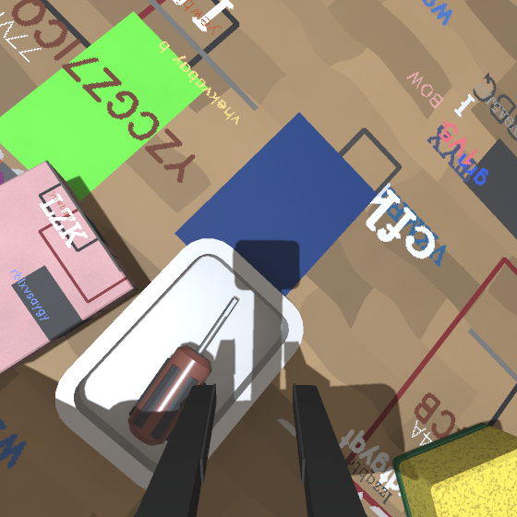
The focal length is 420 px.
I need to move sideways to line up with the box at x=50, y=266, and the move is 0.088 m to the left.
From the lens, the tray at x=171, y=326 is about 0.219 m away.
To point right at the spot at x=373, y=144, I need to shift 0.071 m to the right and 0.072 m up.
Pointing the fingers straight at the spot at x=81, y=190 calls for a shift of 0.092 m to the left and 0.050 m up.
The Euclidean distance from the gripper fingertips to the screwdriver is 0.074 m.
To be in line with the tray, the fingertips should slide 0.045 m to the left.
